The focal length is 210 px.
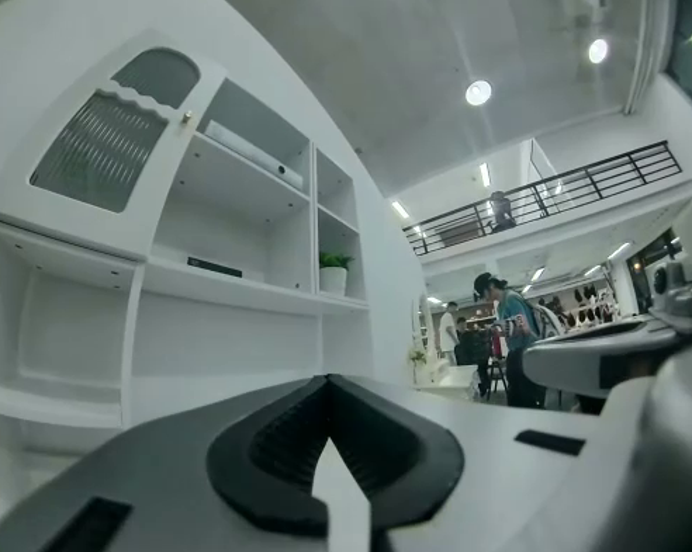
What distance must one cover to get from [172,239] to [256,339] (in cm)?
40.0

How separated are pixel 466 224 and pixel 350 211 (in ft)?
12.610

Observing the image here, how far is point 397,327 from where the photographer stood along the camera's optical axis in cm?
156.8

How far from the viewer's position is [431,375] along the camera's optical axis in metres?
1.574

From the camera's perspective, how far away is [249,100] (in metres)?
0.537

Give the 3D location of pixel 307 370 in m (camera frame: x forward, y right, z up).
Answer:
(0.780, -0.145, -0.369)

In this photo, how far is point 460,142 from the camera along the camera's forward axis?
3840 mm

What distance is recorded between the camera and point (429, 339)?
2.225m

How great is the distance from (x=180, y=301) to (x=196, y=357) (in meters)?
0.158

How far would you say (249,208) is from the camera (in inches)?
25.15

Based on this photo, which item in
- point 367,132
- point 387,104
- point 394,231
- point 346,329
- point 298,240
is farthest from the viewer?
point 367,132

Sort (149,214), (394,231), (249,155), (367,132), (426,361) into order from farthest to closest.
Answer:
(367,132) > (394,231) > (426,361) > (249,155) > (149,214)

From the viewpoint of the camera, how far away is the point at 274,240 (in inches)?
28.31

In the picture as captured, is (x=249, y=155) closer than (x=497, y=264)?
Yes

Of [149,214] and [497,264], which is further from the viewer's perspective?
[497,264]

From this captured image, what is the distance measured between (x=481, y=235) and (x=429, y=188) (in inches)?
73.86

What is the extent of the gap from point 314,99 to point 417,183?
3.661 m

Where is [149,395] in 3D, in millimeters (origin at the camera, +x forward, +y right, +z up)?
(344, -455, -293)

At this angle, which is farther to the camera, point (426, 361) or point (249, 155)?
point (426, 361)

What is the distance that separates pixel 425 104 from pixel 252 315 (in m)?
4.590

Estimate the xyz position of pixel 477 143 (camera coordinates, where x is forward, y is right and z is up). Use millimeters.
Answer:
(3817, 2916, 2815)

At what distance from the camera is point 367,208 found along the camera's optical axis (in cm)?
170.9

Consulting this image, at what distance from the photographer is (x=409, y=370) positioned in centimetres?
161.5
